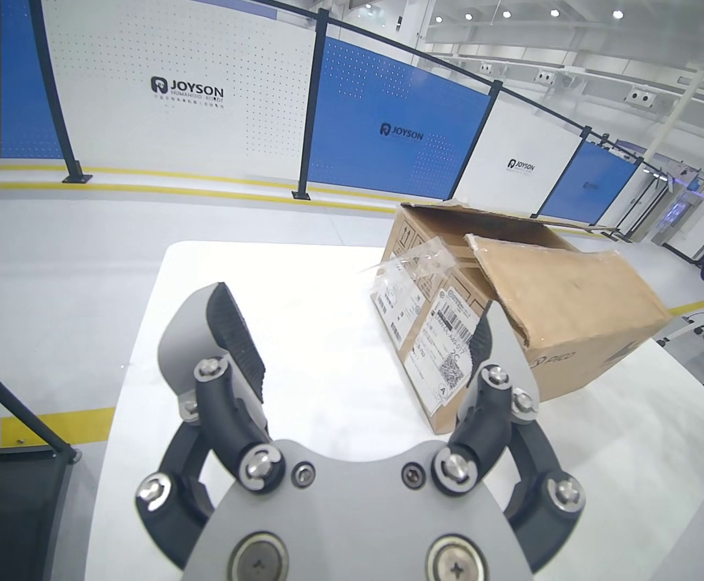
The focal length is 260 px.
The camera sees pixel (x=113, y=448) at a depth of 21.0 centimetres.
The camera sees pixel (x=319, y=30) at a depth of 149.5 centimetres.
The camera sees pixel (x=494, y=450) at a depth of 6.5 centimetres.
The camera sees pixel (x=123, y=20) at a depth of 118.5 centimetres.
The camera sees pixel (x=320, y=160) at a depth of 203.0 centimetres.
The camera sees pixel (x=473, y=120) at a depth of 215.4 centimetres.
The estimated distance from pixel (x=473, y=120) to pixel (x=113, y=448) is 276.7 centimetres.
